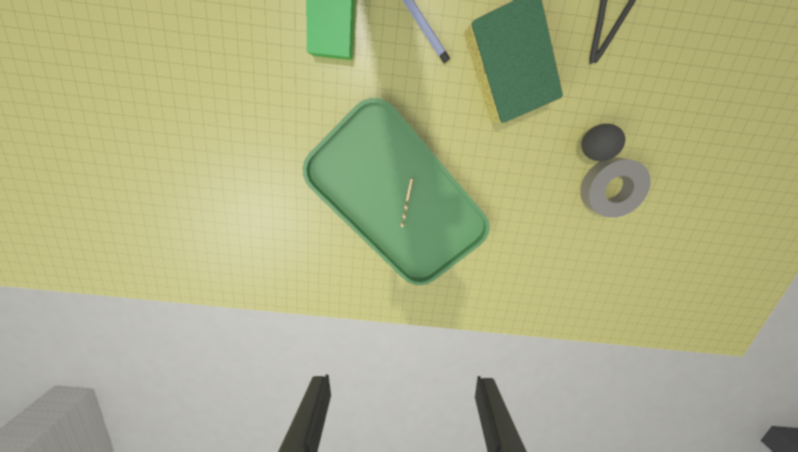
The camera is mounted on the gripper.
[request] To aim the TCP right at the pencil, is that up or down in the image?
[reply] Needs to go up.
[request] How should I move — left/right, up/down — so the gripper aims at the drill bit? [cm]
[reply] You'd go 0.5 cm right and 0.0 cm up.
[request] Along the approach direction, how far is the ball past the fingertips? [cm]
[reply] 22.9 cm forward.
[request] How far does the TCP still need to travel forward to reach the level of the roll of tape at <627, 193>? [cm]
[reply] That'd be 25.2 cm.
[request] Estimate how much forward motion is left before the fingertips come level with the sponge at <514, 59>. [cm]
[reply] It's 22.9 cm.
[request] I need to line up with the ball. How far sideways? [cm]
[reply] About 20.5 cm right.
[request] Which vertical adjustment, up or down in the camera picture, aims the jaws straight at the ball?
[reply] In the picture, up.
